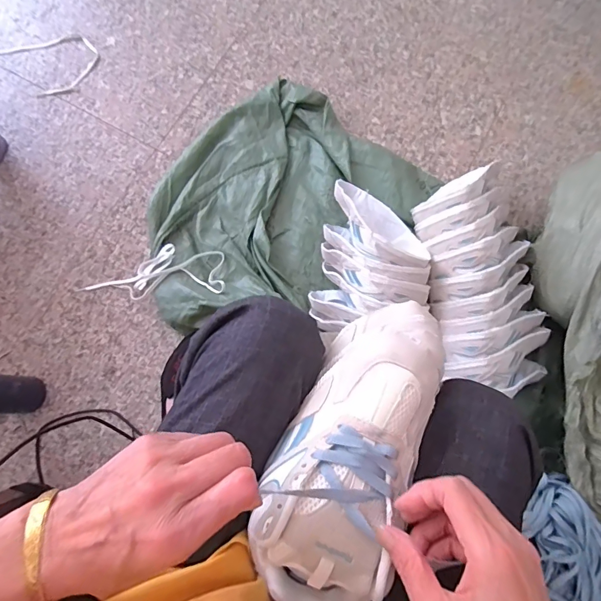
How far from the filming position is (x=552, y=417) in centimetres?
74.7

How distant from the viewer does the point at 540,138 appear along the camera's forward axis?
911mm

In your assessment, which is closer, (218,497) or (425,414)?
(218,497)

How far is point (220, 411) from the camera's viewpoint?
1.117 ft

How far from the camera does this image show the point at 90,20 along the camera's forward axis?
37.95 inches

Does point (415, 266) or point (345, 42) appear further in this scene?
point (345, 42)

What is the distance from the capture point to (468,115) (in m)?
0.922

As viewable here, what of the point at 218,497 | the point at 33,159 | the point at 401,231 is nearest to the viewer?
the point at 218,497

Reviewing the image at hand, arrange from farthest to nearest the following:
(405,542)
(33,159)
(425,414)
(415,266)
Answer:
(33,159)
(415,266)
(425,414)
(405,542)

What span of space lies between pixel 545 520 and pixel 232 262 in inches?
25.96

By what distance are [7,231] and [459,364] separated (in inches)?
34.81

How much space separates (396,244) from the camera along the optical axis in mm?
767

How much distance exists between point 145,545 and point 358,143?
2.673 ft

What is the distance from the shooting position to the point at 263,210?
82.2 cm

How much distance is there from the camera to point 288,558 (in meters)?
0.296

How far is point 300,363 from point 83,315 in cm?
59.6

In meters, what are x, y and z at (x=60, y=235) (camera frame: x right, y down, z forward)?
(-0.480, -0.129, 0.818)

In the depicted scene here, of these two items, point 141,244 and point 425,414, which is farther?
point 141,244

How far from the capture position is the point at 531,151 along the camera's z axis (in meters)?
0.905

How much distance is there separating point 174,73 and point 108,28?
0.659 ft

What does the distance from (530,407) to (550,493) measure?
7.21 inches

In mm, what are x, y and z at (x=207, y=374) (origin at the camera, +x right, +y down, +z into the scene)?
(-82, 65, 361)

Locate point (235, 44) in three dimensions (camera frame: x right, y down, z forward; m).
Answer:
(-0.151, -0.596, 0.951)
